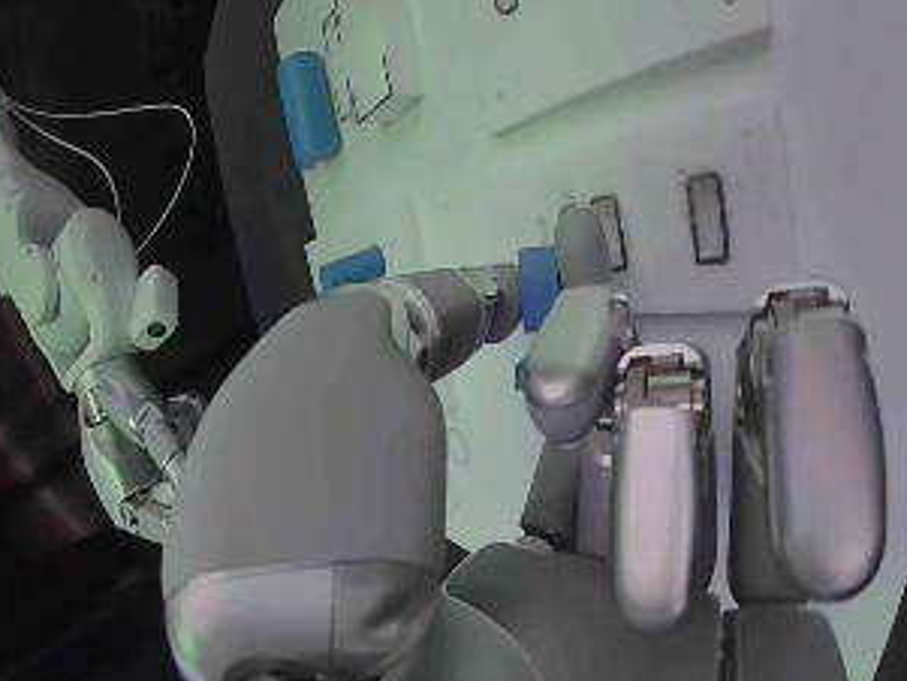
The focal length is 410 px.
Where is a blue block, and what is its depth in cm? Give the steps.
Location: (302, 85)
Edges: (296, 56), (320, 162)
Size in pixels = sqrt((320 - 296)^2 + (162 - 56)^2) = 109 px
True size ≈ 6.2 cm
Distance from the camera = focal length * true size / size in pixels = 410 * 6.2 / 109 = 23.3 cm
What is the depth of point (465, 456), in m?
0.26
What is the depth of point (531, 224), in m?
0.17
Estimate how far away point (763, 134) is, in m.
0.10
